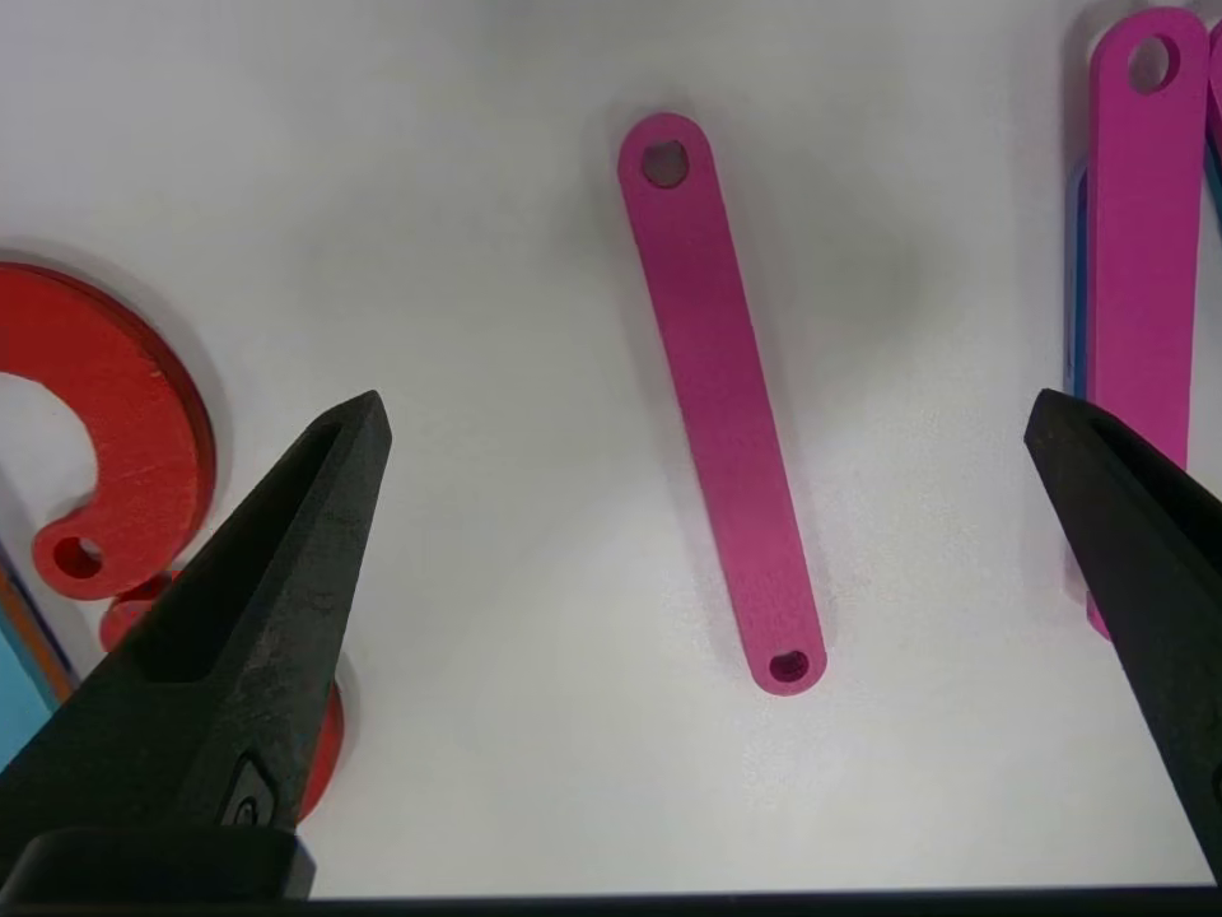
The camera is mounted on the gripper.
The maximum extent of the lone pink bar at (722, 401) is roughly 12.8 centimeters.
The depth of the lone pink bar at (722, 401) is 16.6 centimeters.
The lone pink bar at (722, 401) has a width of 1.8 centimeters.
